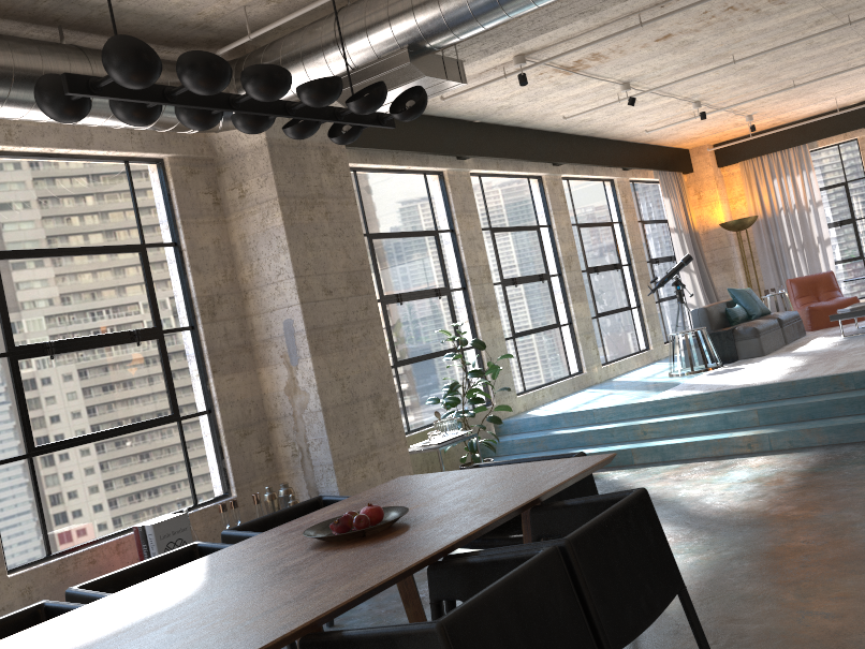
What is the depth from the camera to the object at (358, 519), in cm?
386.3
